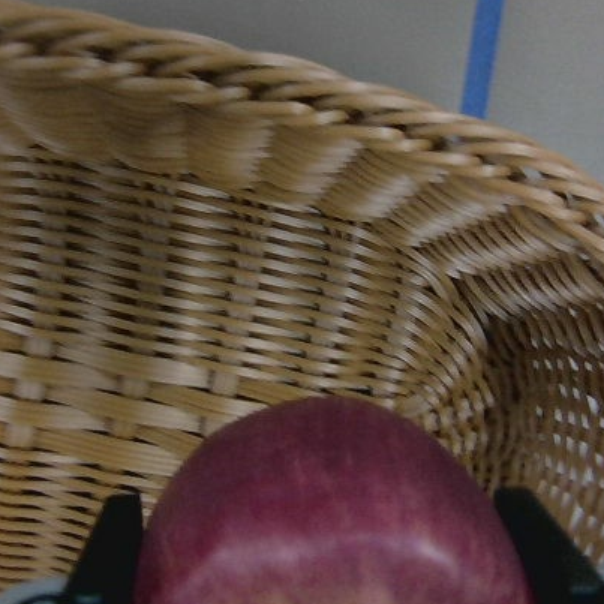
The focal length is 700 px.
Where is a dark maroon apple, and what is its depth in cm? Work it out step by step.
Pixel: (315, 513)
Endpoints: (155, 511), (495, 511)
Span in the image = 495 - 155 = 340 px
True span ≈ 6.6 cm
Distance from the camera = focal length × true span / span in the image = 700 × 6.6 / 340 = 13.6 cm
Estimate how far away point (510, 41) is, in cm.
25.2
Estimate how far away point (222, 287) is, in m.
0.245
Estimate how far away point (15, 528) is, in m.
0.253
